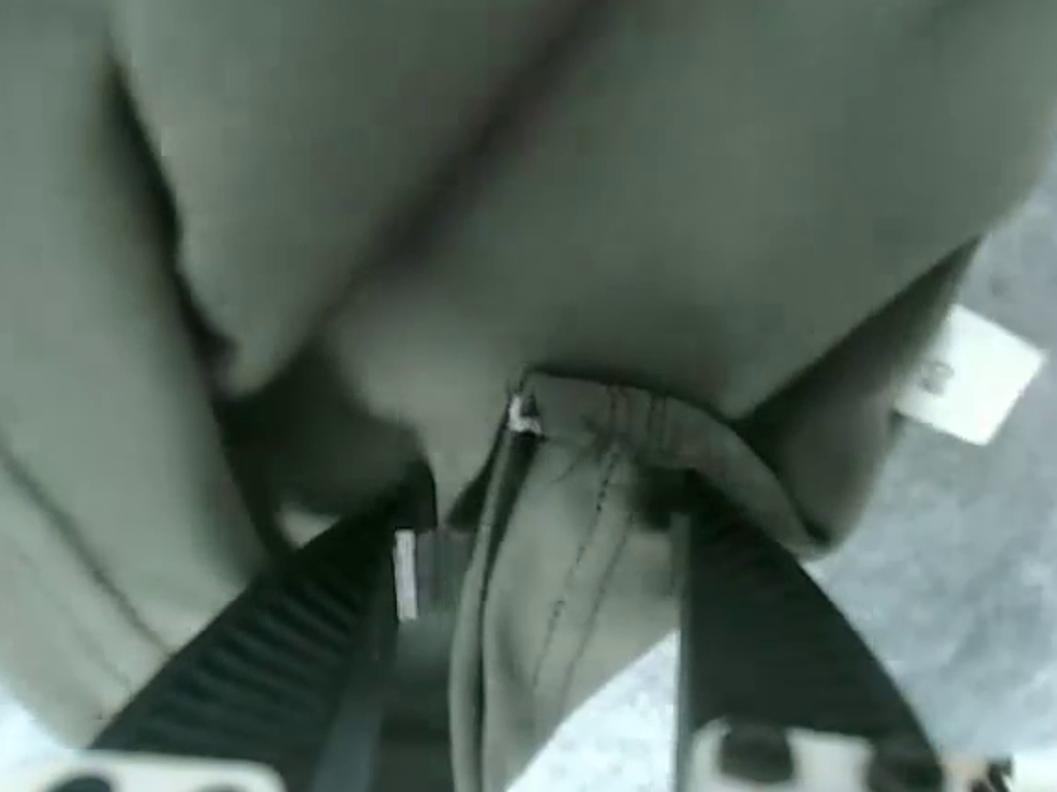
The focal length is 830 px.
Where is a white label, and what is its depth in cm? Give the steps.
Position in the image: (970, 373)
Opposite edges: (937, 431), (1003, 326)
Size in the image = sqrt((1003 - 937)**2 + (431 - 326)**2) = 124 px
Real size ~ 1.9 cm
Depth = focal length * real size / size in the image = 830 * 1.9 / 124 = 12.7 cm
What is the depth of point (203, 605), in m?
0.12
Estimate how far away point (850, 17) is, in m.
0.10
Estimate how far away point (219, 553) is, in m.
0.12
